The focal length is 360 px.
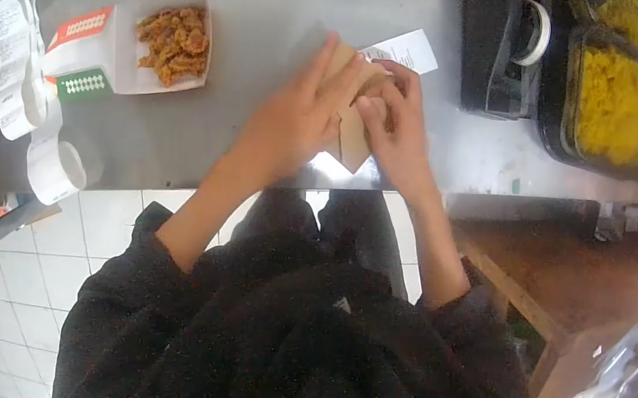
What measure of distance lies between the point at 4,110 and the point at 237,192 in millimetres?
355

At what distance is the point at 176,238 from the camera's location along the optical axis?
0.33 metres

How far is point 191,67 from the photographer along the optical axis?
38.1 cm

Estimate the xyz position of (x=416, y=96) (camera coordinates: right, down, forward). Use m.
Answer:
(0.104, -0.109, 0.362)

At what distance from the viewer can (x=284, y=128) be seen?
34.1 centimetres

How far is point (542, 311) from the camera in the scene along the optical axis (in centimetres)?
78.6

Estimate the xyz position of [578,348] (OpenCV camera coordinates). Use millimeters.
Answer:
(677, 366, 688)

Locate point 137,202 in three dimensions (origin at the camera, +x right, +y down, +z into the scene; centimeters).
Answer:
(-70.9, 0.6, 128.9)

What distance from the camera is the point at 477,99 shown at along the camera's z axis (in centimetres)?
41.4

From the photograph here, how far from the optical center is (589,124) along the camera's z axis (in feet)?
1.40

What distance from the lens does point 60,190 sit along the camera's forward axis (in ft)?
1.25

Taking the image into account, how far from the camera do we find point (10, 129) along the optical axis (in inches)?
13.48

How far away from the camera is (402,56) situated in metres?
0.42
